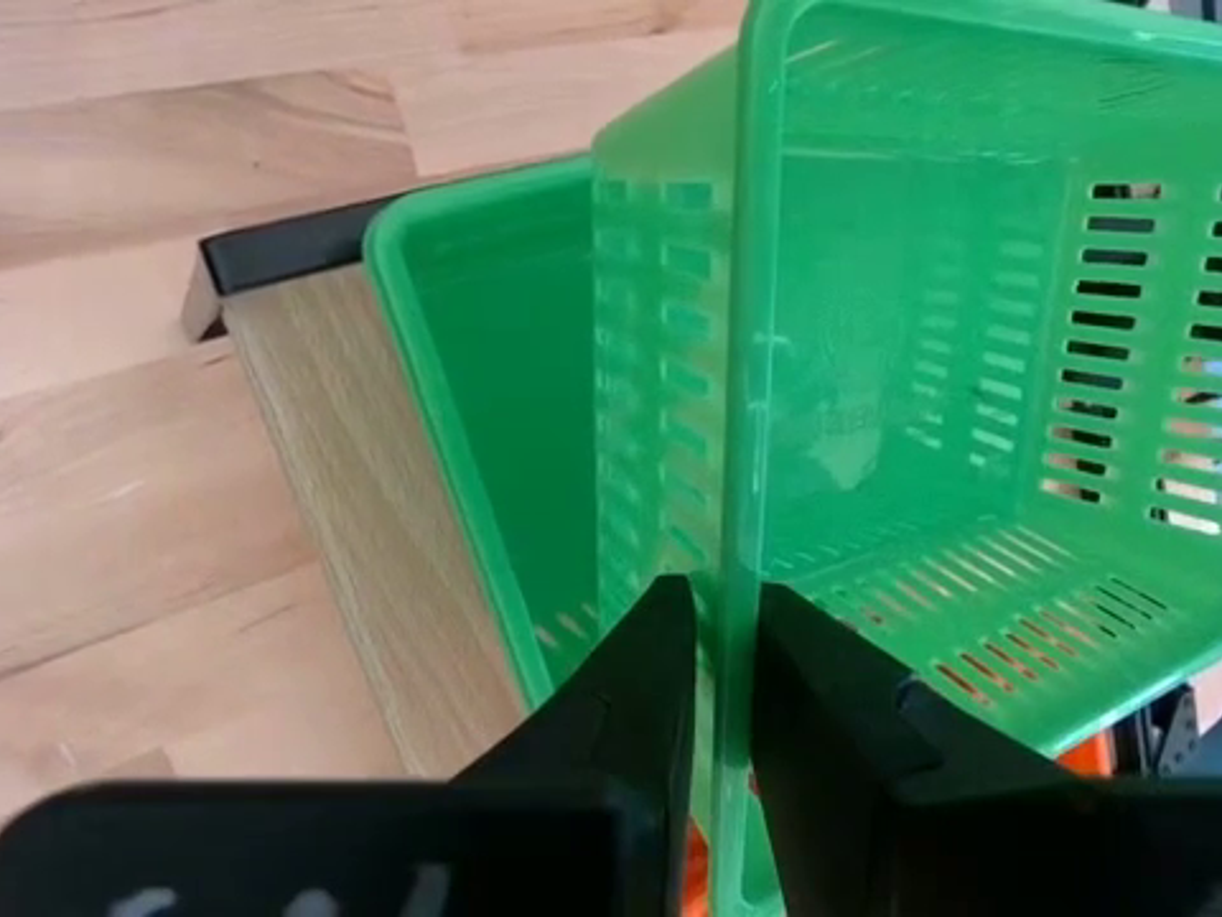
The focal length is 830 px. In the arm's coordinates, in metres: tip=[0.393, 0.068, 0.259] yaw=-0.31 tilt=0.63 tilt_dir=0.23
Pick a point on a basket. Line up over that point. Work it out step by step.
Basket: at (989, 220)
Spot straight below the gripper: (519, 540)
Error right in the picture ≈ 0.121 m
Error up in the picture ≈ 0.075 m
Picture right, in the arm's axes = (cos(yaw), sin(yaw)) = (cos(-0.31), sin(-0.31)) = (0.952, -0.305)
Picture up, in the arm's axes = (-sin(yaw), cos(yaw)) = (0.305, 0.952)
Move = error right × picture right + error up × picture up = 0.121 × (0.952, -0.305) + 0.075 × (0.305, 0.952) = (0.138, 0.034) m
New position = tip + move = (0.393, 0.068) + (0.138, 0.034) = (0.531, 0.102) m
Length of the move = √(0.138² + 0.034²) = 0.142 m
Already lined up (within 0.02 m)? 0.142 ≥ 0.02, so no
